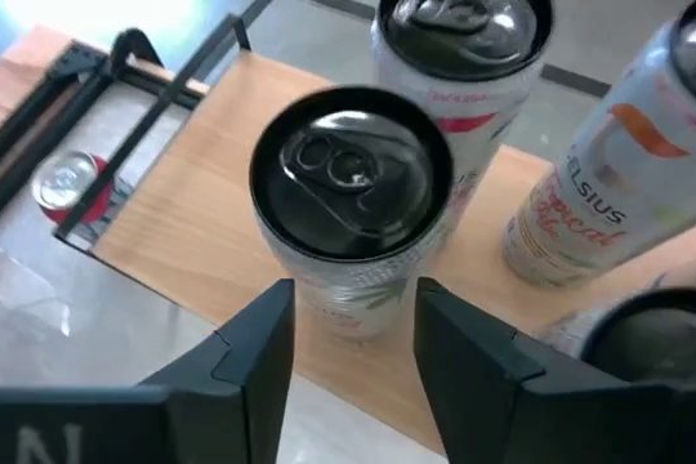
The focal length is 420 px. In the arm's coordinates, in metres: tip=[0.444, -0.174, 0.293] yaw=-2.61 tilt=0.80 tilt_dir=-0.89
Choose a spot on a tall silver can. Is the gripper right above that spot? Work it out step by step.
Tall silver can: pixel (349, 193)
Where the gripper would land: (377, 370)
Gap right in the picture ~ -0.001 m
Gap up in the picture ~ 0.025 m
Picture right, in the arm's axes = (cos(yaw), sin(yaw)) = (cos(-2.61), sin(-2.61)) = (-0.862, -0.507)
Picture up, in the arm's axes = (-sin(yaw), cos(yaw)) = (0.507, -0.862)
Move = gap right * picture right + gap up * picture up = -0.001 * (-0.862, -0.507) + 0.025 * (0.507, -0.862) = (0.014, -0.021) m
Goal = tip + move = (0.444, -0.174) + (0.014, -0.021) = (0.458, -0.195) m
Distance to move = sqrt(0.014**2 + (-0.021)**2) = 0.025 m
Lined up (within 0.02 m)? 0.025 >= 0.02, so no
